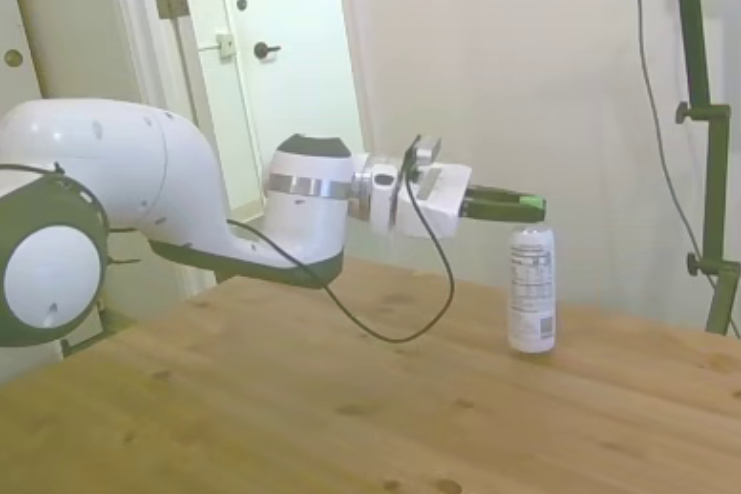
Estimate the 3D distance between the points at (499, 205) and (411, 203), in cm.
11.9
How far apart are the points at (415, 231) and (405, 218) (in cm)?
1.9
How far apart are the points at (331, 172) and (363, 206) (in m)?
0.098
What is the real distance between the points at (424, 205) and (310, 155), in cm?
14.0
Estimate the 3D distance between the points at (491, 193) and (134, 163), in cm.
45.3
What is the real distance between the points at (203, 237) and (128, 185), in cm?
10.3
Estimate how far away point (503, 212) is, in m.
0.914
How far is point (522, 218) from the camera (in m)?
0.916
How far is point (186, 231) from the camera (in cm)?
71.6
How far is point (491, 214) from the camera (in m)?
0.915
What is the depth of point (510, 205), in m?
0.912
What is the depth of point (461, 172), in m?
0.999
